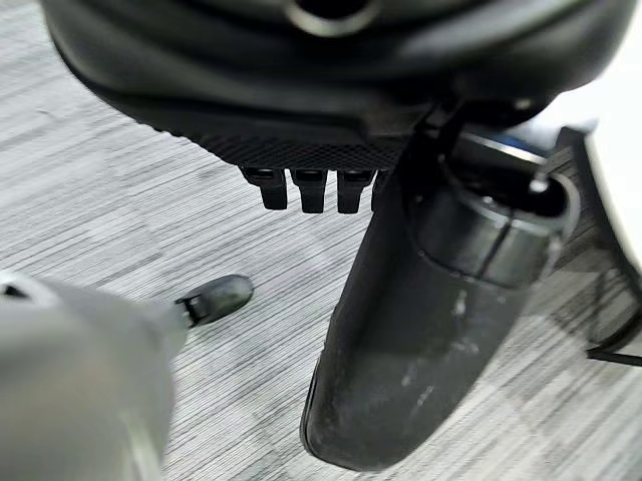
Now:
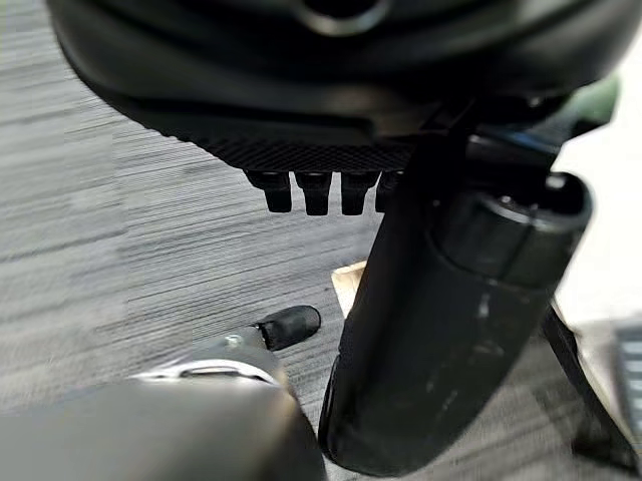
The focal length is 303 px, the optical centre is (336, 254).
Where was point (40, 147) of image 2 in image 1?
[26, 178]
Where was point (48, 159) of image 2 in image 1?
[42, 190]
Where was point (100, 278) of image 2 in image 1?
[154, 306]
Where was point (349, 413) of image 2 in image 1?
on the gripper
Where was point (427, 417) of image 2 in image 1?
on the gripper
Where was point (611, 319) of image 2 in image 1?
out of view
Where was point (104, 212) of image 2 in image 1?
[132, 238]
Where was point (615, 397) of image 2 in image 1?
out of view
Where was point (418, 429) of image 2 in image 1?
on the gripper
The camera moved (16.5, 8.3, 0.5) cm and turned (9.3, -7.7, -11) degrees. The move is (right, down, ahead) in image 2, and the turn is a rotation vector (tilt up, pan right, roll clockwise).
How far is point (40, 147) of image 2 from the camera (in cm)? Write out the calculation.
In image 1: (26, 178)
Lens distortion: small
Without the rotation = (26, 178) rotated by (-9.3, 7.7, 11) degrees = (121, 188)
Disparity in x = 121 - 40 = 81 px
Pixels from centre = 121 - 336 = -215 px
Depth = (focal length * move right - pixels from centre * move ahead) / disparity = (303 * 16.5 - (-215) * 0.5) / 81 = (4999.5 - (-107.5)) / 81 = 5107 / 81 = 63.0 cm
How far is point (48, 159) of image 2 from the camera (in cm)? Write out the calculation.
In image 1: (42, 190)
Lens distortion: small
Without the rotation = (42, 190) rotated by (-9.3, 7.7, 11) degrees = (130, 200)
Disparity in x = 130 - 48 = 82 px
Pixels from centre = 130 - 336 = -206 px
Depth = (focal length * move right - pixels from centre * move ahead) / disparity = (303 * 16.5 - (-206) * 0.5) / 82 = (4999.5 - (-103)) / 82 = 5102.5 / 82 = 62.2 cm
